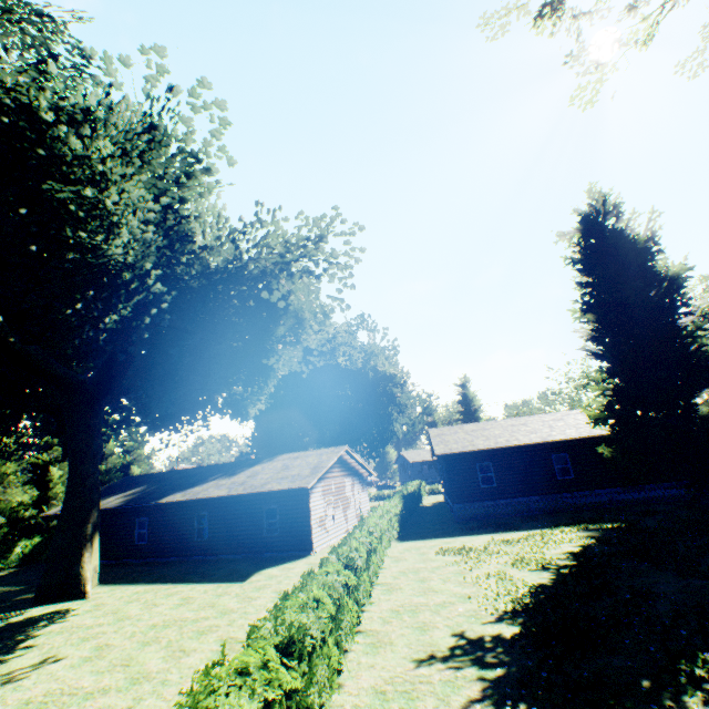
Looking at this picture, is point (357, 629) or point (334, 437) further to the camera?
point (334, 437)

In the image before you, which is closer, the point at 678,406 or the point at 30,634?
the point at 30,634

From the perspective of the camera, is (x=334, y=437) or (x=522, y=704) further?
(x=334, y=437)

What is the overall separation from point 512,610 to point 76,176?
19272mm

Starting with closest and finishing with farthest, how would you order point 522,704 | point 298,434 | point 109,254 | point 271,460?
point 522,704 → point 109,254 → point 271,460 → point 298,434

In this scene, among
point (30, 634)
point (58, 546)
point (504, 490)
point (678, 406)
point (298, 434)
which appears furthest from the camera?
point (298, 434)

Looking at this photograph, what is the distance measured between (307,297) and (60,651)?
1453cm

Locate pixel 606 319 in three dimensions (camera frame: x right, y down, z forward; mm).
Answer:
(15285, -2116, 21500)

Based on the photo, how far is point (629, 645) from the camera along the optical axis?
7.42 m

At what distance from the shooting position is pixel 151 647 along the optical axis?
33.0ft

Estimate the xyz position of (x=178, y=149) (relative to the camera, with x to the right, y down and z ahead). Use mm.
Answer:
(-8180, -9574, 16516)

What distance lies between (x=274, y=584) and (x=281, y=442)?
28.4 meters

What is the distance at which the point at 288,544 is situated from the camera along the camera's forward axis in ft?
65.2

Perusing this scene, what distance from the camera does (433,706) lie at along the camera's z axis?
6281 mm

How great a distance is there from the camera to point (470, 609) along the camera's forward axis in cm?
1005

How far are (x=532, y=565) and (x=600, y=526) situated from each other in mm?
7716

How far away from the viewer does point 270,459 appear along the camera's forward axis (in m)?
26.3

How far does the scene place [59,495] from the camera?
32.2 m

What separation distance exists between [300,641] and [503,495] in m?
21.6

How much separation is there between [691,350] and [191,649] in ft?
85.5

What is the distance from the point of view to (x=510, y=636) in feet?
27.1

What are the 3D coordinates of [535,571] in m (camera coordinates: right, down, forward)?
(6.43, 7.69, 12.59)

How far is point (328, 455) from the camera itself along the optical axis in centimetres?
2375
